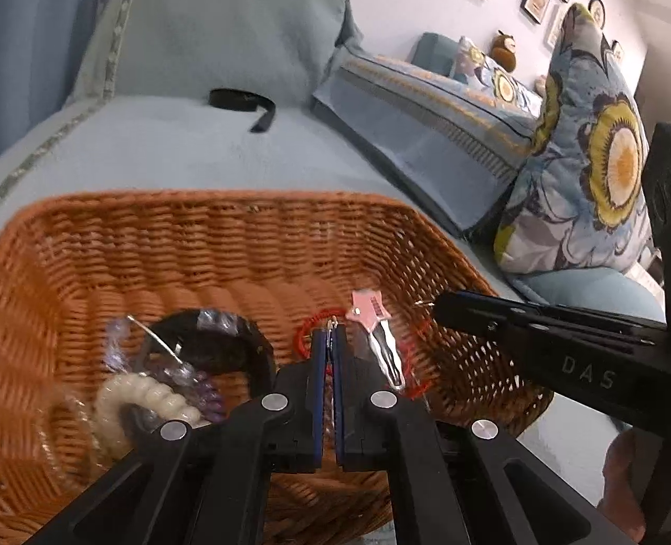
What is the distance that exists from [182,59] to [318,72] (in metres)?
0.413

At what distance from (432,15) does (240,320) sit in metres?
1.456

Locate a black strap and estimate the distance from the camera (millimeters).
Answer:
[242, 102], 721 millimeters

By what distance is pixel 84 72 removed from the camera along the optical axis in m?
0.550

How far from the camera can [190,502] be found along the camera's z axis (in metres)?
0.054

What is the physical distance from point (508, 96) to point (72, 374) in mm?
1438

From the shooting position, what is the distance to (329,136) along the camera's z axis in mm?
683

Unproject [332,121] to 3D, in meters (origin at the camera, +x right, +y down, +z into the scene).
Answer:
(-0.007, -0.404, 0.799)

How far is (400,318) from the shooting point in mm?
228

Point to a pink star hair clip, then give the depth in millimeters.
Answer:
[373, 312], 164 millimeters

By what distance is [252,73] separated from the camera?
0.782 metres

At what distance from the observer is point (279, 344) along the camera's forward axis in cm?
17.9

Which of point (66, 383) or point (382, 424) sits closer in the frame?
point (382, 424)

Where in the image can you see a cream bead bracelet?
(142, 399)

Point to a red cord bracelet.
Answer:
(415, 346)

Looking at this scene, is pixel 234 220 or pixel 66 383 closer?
pixel 66 383

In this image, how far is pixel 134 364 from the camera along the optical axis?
0.094 meters

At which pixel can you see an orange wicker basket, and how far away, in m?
[205,225], 0.189 m

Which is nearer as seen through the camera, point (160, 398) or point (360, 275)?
point (160, 398)

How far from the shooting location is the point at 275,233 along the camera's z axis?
21.2 centimetres

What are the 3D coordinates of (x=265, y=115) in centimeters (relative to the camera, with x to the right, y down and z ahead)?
(-16.4, -36.9, 68.6)

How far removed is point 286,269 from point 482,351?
0.463ft

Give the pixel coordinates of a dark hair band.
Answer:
[221,341]
